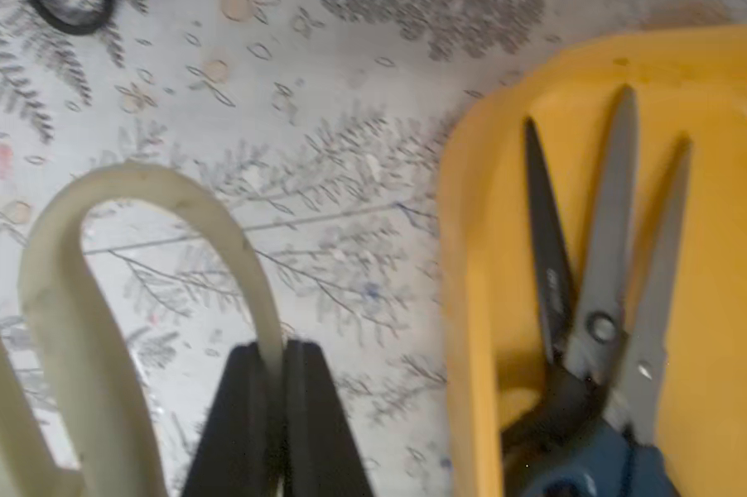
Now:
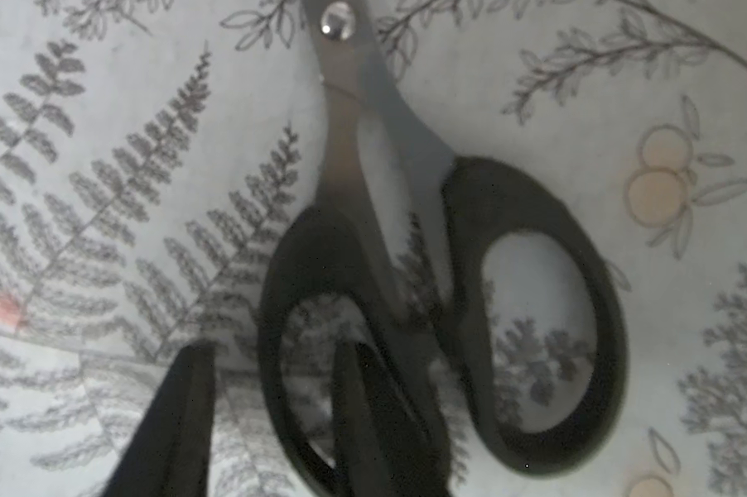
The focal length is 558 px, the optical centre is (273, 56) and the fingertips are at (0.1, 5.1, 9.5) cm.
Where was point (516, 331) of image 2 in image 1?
out of view
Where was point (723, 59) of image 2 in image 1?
out of view
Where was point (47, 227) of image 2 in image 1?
out of view
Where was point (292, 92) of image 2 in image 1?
out of view
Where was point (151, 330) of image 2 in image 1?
out of view
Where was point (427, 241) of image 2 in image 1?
out of view
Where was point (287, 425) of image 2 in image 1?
[44, 10]
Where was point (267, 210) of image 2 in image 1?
out of view
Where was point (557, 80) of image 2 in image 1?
out of view
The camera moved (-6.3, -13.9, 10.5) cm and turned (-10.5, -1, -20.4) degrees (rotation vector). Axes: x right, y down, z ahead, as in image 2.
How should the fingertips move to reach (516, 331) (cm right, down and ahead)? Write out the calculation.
Match in image 1: out of view, so can't triangulate
Depth by eye ≈ 9.6 cm
Right of the camera ≈ 4.2 cm
Down from the camera ≈ 4.4 cm
Offset = (right, down, depth) − fingertips = (4.2, 4.4, 9.6) − (0.1, 5.1, 9.5) = (4.1, -0.7, 0.1) cm
If I closed now, would that point be between the fingertips? maybe
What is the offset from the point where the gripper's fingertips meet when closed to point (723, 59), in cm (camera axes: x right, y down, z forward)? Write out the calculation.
Match in image 1: out of view, so can't triangulate
Depth by eye ≈ 9.0 cm
Right of the camera = (x − centre x) × depth / focal length = (723 − 273) × 9.0 / 558 = 7.3 cm
Down from the camera = (y − centre y) × depth / focal length = (59 − 56) × 9.0 / 558 = 0.0 cm
Offset = (right, down, depth) − fingertips = (7.3, 0.0, 9.0) − (0.1, 5.1, 9.5) = (7.2, -5.1, -0.5) cm
If I closed now, would that point be between the fingertips? no
